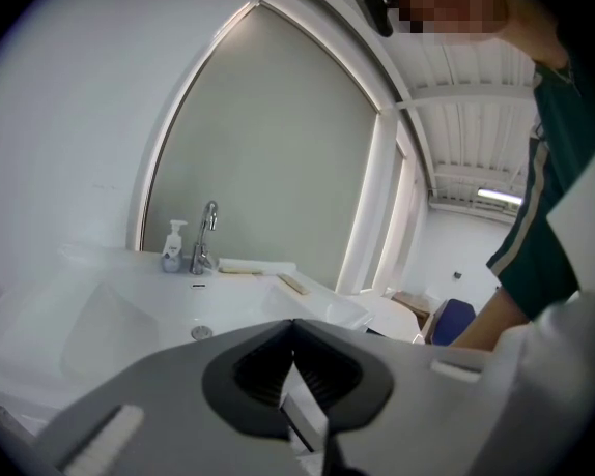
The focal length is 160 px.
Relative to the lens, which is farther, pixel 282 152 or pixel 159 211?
pixel 282 152

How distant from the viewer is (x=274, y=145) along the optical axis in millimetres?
789

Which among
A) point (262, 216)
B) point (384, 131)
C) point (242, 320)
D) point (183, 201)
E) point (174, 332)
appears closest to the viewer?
point (174, 332)

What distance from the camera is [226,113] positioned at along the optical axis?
594mm

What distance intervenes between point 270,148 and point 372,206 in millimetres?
1106

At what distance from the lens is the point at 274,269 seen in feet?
2.455

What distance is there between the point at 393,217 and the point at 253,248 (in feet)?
7.448

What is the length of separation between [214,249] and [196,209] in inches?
8.15

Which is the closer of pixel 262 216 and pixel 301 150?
pixel 262 216

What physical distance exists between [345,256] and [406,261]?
2175 mm

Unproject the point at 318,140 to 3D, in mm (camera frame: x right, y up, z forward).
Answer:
(152, 678, 986)

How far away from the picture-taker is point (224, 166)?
65.1cm

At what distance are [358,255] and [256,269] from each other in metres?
1.097

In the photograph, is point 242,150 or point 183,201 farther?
point 242,150

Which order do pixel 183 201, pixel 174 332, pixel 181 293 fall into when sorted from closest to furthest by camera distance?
pixel 174 332
pixel 181 293
pixel 183 201

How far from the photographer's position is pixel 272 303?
58.1 cm

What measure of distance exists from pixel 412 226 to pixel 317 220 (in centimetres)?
269.9

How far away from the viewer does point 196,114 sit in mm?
514

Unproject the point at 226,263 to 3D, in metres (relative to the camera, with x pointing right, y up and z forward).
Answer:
(-0.286, -0.101, 0.586)

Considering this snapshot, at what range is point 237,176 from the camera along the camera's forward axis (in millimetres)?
702

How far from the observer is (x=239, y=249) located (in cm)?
77.5

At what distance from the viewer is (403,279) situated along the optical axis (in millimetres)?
2951

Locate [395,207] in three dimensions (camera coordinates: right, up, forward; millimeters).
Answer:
(1533, 490, 2232)
